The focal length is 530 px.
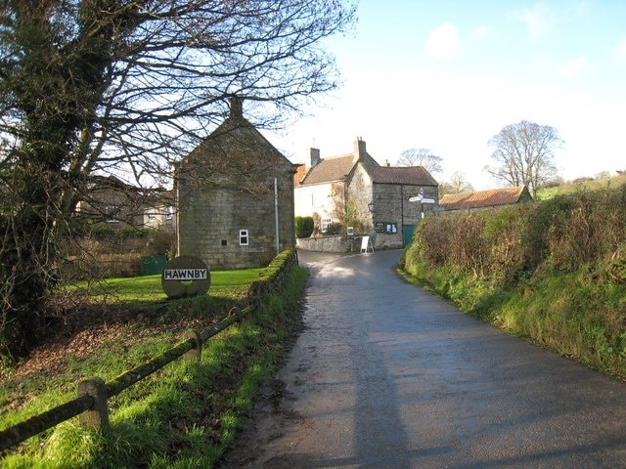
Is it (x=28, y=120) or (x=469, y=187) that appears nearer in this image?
(x=28, y=120)

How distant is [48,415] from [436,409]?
392 cm

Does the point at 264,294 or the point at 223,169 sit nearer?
the point at 223,169

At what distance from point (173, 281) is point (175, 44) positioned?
5275mm

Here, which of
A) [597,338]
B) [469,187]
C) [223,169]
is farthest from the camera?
[469,187]

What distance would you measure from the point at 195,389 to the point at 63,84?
561 cm

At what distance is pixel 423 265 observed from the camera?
21516 mm

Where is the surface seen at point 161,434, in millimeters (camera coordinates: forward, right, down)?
(4992, -1417, 1875)

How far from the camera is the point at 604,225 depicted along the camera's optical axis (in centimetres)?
891

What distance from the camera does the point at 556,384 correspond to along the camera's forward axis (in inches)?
260

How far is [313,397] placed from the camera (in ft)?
21.7

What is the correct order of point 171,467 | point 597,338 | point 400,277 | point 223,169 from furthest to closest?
point 400,277
point 223,169
point 597,338
point 171,467

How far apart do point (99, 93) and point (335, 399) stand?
6735 mm

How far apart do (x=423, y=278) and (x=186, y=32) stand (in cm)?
1390

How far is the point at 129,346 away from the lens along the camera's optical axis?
368 inches

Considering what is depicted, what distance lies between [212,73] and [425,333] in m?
6.46

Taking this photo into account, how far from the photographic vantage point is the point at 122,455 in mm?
4406

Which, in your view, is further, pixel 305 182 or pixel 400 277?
pixel 305 182

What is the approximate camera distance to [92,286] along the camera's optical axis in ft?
35.7

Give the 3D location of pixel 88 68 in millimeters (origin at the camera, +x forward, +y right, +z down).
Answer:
(9859, -4156, -3069)

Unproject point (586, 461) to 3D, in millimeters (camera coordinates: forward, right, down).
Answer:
(4422, 2270, 1888)

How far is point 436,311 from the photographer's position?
13164 millimetres

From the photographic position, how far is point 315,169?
55.9 metres
